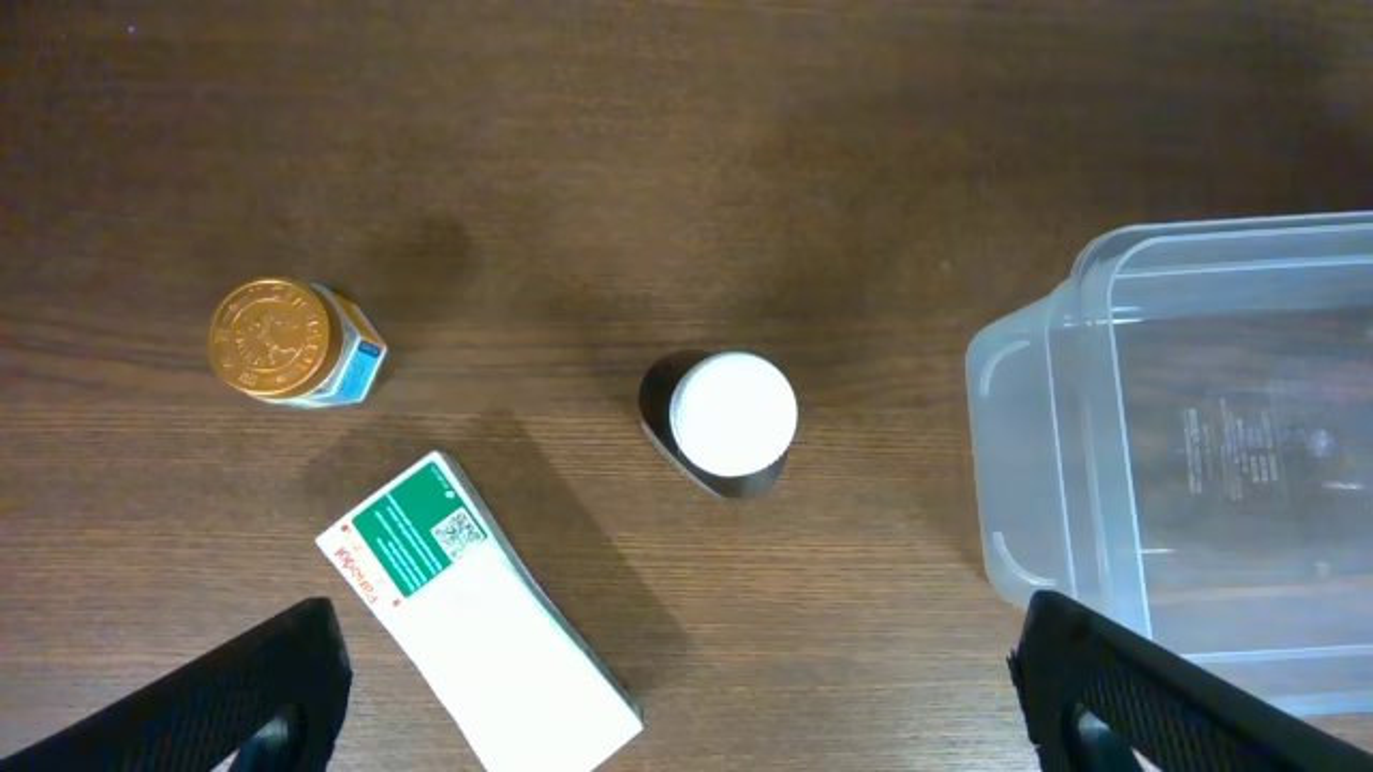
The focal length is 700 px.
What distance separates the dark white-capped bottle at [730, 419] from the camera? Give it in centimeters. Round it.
16 cm
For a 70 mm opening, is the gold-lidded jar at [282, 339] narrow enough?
Yes
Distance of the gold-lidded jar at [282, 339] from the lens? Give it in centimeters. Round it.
22 cm
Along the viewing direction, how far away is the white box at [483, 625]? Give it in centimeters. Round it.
24 cm
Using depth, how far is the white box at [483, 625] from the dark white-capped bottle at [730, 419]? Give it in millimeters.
130 mm
